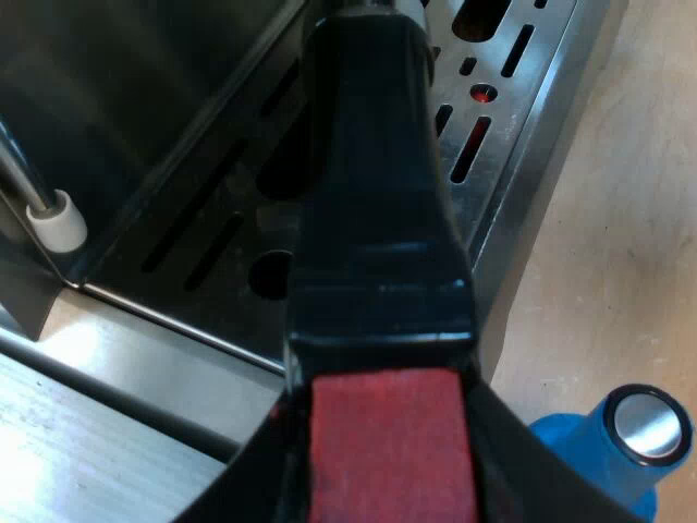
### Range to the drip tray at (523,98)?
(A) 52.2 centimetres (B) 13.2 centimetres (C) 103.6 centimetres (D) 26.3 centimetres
D

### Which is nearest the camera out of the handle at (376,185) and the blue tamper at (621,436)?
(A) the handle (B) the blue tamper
A

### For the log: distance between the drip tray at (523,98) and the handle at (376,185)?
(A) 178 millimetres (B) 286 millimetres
A

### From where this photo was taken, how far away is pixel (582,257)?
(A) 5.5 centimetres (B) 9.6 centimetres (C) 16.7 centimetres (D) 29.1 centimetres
D

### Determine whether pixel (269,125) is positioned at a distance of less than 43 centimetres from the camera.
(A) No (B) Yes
B

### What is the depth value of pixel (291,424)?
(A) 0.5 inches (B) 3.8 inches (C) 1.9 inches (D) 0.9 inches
B

